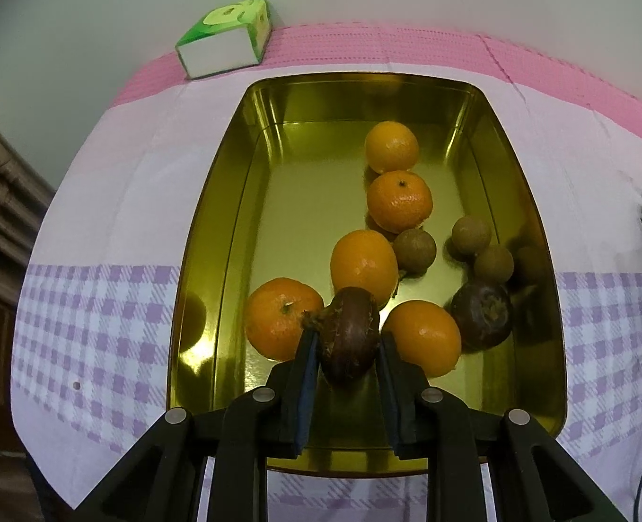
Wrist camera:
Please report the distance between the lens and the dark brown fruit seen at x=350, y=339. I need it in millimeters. 104
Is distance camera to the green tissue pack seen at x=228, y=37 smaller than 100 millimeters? no
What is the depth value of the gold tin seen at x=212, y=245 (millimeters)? 154
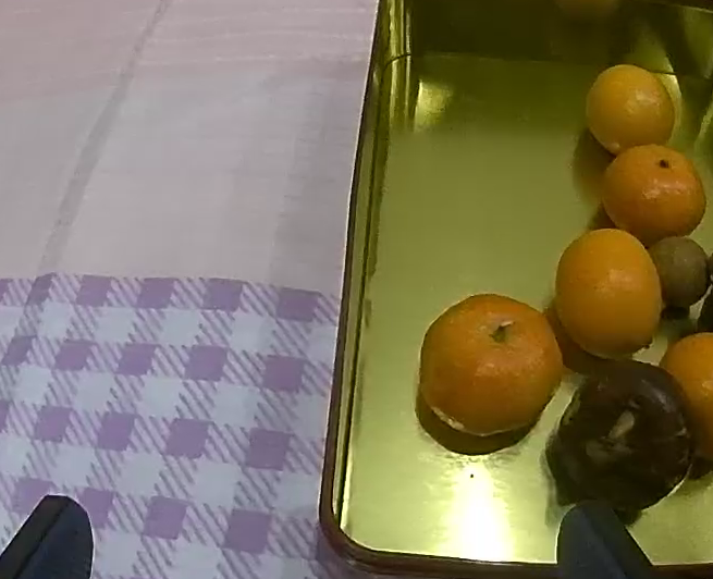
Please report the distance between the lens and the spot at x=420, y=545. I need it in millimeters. 182
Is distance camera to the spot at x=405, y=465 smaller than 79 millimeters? no
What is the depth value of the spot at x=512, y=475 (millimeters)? 192
